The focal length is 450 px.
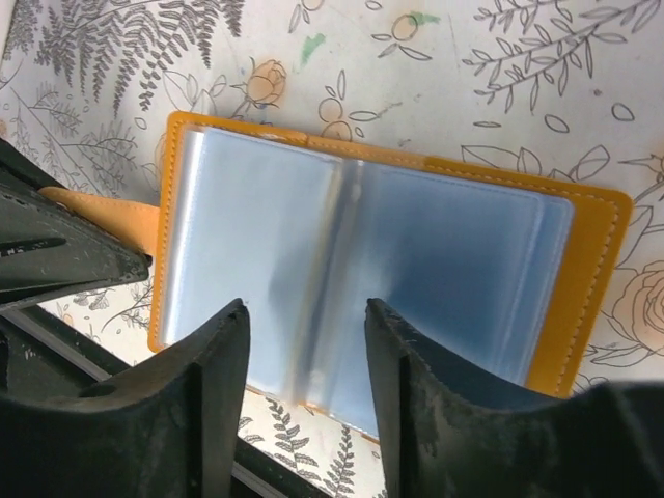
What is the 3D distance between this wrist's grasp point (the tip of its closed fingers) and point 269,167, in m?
0.051

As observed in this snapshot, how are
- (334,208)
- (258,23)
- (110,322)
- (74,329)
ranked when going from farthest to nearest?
(74,329) → (110,322) → (258,23) → (334,208)

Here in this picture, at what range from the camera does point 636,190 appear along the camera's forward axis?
0.402ft

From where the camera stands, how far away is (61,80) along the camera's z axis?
0.242 metres

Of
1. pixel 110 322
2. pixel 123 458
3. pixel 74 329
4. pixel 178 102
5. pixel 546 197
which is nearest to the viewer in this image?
pixel 123 458

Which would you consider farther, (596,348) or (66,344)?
(66,344)

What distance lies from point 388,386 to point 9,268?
0.526ft

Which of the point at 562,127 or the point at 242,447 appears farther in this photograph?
the point at 242,447

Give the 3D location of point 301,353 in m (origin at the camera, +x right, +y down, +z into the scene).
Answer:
(-0.011, 0.038, 0.165)

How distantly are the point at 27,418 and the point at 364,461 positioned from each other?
0.154m

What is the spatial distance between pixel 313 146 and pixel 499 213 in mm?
68

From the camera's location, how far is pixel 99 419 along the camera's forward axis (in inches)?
1.77

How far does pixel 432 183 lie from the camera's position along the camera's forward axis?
13.7 cm

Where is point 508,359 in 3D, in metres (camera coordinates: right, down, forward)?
(0.051, 0.032, 0.133)

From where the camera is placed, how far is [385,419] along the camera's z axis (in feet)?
0.374

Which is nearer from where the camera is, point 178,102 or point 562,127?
point 562,127

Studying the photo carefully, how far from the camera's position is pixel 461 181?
13.4 centimetres

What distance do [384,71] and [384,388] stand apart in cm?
10.3

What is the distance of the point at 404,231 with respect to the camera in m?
0.143

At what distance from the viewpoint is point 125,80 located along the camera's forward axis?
21.6cm

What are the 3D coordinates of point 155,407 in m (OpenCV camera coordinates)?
(-0.026, 0.023, 0.063)

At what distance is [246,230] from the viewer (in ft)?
0.549

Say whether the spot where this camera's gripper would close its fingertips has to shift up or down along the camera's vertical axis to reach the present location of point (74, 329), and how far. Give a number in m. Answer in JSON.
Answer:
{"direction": "down", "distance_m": 0.029}

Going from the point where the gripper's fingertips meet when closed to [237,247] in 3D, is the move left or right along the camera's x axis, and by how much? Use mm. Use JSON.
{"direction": "left", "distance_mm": 28}

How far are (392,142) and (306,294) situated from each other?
0.198 feet

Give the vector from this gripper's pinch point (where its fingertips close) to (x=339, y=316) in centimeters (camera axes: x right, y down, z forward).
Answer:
(1.1, 0.4, 1.0)
